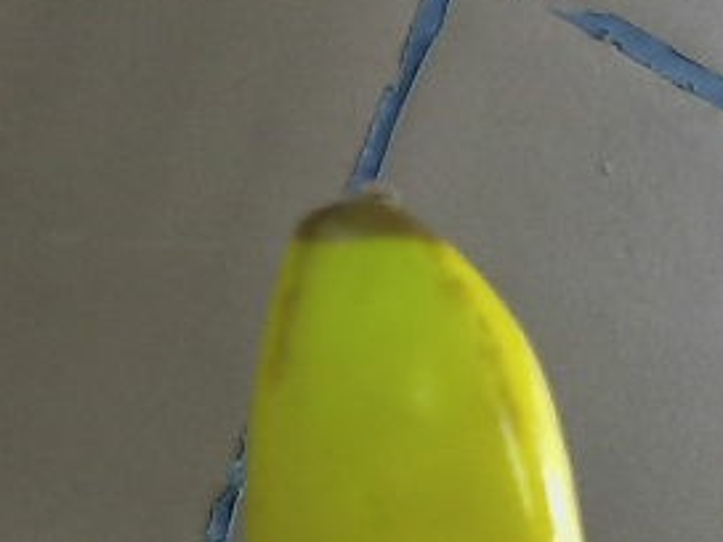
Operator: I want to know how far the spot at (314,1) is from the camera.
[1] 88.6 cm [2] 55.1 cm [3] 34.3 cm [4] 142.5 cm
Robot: [3]
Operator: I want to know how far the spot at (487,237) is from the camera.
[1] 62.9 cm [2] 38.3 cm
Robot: [2]
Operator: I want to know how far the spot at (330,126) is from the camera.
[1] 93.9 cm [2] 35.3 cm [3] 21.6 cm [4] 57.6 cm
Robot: [2]
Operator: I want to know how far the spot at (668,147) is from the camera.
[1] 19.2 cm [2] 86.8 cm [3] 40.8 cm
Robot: [3]
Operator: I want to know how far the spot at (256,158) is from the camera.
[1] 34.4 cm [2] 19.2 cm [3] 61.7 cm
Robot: [1]
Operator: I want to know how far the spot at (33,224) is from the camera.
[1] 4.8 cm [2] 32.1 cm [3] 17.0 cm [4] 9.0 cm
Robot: [2]
